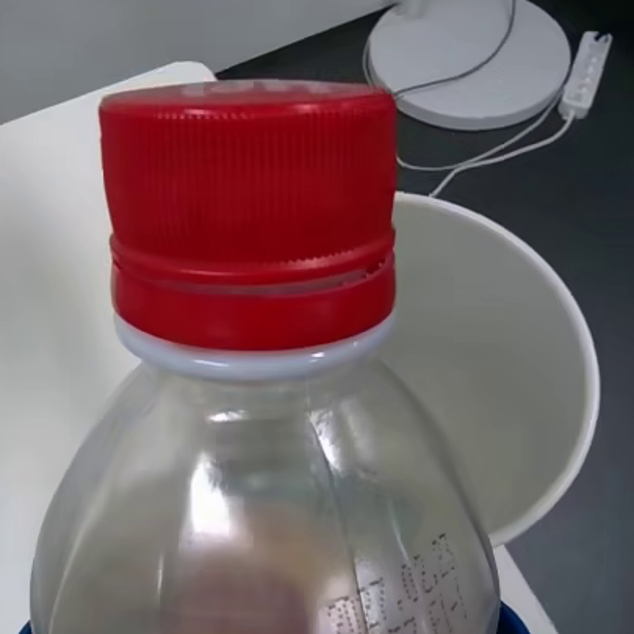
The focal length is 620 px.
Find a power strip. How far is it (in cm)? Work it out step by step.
Pixel: (590, 61)
Edges: (572, 71), (600, 81)
Size in the image = √((600 - 572)² + (81 - 71)²) = 30 px
True size ≈ 8.0 cm
Depth = focal length × true size / size in the image = 620 × 8.0 / 30 = 165.3 cm
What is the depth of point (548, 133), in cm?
164.9
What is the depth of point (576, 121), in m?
1.663
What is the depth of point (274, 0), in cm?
176.1
